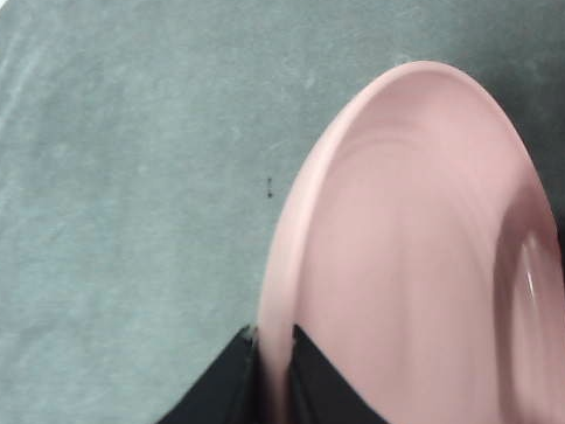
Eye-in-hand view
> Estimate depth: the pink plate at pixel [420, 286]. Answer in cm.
Its depth is about 21.2 cm.
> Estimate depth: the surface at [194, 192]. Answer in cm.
Its depth is about 40.5 cm.
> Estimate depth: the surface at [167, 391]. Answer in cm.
Its depth is about 35.5 cm.
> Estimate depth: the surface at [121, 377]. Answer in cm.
Its depth is about 37.4 cm.
